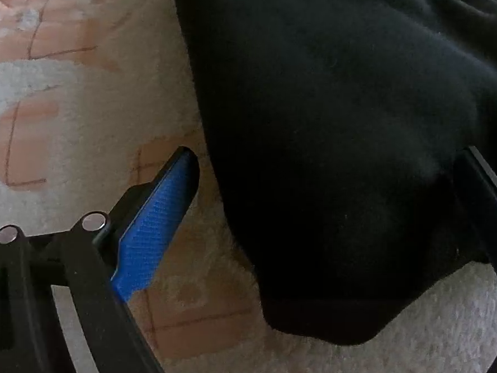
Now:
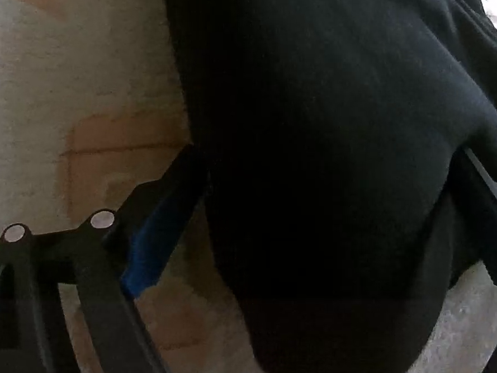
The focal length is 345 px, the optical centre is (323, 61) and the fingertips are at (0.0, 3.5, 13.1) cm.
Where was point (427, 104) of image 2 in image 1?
[402, 94]
